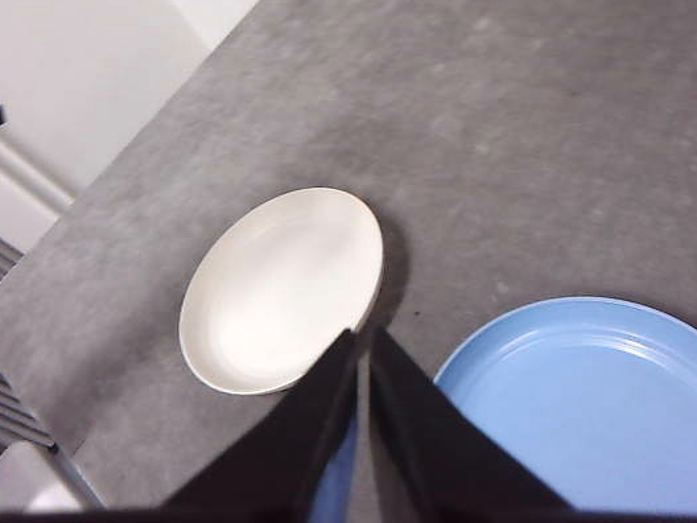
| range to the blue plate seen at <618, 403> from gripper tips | 29.1 cm |
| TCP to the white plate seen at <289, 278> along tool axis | 37.2 cm |
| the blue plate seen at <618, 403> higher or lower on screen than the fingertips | lower |
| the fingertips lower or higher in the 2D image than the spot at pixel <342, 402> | higher |
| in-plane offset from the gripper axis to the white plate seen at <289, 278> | left by 6.4 cm / down by 18.4 cm |
